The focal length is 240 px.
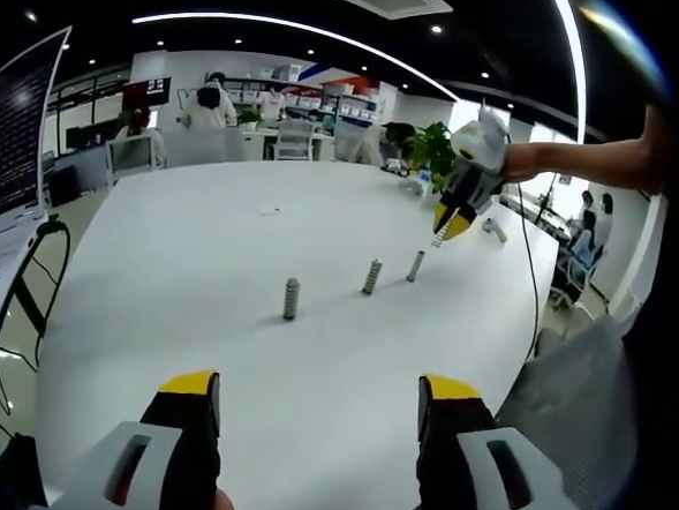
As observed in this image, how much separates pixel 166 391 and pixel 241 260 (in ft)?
1.070

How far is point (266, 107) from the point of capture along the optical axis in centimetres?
379.0

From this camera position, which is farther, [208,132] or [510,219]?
[510,219]

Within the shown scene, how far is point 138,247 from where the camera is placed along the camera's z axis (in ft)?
1.111

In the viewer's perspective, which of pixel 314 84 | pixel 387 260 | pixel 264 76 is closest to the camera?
pixel 387 260

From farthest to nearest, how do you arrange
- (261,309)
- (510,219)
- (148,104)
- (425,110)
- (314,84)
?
(425,110) > (314,84) > (148,104) > (510,219) > (261,309)

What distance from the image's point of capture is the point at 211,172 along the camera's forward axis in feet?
2.645

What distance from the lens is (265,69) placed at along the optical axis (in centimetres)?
430.9

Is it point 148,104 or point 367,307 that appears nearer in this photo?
point 367,307

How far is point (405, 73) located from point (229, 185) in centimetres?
669.6

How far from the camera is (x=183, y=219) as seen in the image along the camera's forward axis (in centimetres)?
45.6

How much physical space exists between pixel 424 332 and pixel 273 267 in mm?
250

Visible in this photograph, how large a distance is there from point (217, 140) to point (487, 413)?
1369 millimetres

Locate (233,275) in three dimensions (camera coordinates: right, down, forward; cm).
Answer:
(-15.8, 2.9, 33.9)

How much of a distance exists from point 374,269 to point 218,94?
8.126 feet

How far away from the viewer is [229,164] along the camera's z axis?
946mm

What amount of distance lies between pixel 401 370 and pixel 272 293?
19.8cm

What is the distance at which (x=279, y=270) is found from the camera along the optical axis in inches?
14.65

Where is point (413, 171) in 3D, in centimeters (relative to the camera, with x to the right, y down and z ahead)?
(43.7, -49.2, 133.2)

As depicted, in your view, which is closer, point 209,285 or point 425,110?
point 209,285

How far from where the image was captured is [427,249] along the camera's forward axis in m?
0.548

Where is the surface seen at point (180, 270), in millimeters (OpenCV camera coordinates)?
(-245, 22, 319)

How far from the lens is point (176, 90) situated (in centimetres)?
354.4
